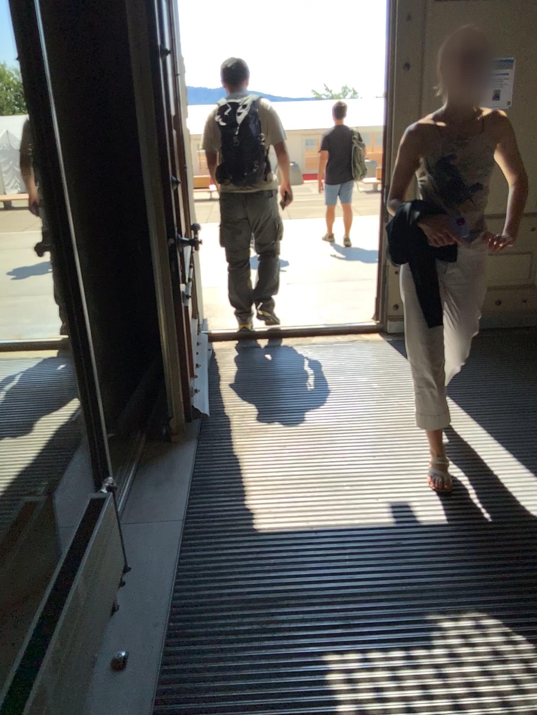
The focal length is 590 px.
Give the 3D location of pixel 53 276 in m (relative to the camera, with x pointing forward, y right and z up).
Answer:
(1.99, -0.72, 0.25)

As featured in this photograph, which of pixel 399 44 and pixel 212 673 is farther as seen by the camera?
pixel 399 44

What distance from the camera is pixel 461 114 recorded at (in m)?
2.20

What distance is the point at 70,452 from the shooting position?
2.85m

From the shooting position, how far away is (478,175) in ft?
7.47

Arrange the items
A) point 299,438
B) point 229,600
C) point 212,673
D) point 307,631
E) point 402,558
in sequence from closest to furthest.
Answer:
point 212,673 < point 307,631 < point 229,600 < point 402,558 < point 299,438

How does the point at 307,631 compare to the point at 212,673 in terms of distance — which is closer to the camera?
the point at 212,673

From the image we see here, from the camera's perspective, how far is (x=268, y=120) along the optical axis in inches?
150

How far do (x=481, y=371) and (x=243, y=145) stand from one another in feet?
6.60

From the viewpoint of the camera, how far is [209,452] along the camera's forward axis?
9.27 feet

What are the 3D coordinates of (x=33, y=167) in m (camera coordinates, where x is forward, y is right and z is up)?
(1.90, -0.75, 0.59)

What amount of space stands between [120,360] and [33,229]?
1.02 meters

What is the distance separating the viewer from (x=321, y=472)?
2615 millimetres

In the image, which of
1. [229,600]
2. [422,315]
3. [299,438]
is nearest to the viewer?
[229,600]

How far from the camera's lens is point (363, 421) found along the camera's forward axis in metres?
3.03

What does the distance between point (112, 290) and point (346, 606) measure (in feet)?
7.52

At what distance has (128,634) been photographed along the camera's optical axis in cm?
180

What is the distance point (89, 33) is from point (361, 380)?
8.27ft

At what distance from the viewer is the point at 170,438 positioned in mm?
3025

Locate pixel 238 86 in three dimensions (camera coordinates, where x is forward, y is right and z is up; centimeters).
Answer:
(372, -19, 166)

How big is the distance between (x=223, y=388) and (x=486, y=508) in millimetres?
1731

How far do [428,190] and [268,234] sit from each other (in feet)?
6.28

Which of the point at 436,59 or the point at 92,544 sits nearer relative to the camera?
the point at 92,544
